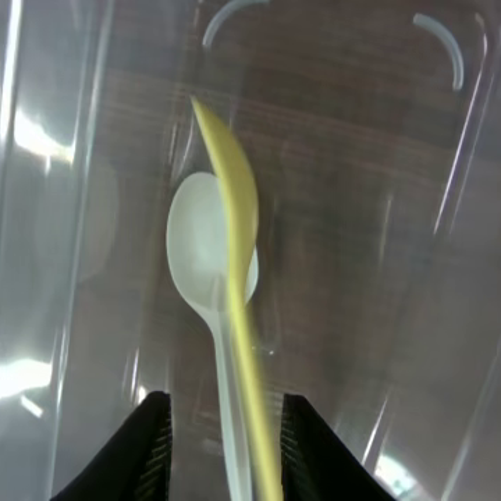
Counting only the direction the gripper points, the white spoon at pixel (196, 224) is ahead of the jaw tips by 3.8 inches.
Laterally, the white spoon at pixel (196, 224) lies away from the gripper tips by 0.5 inches left.
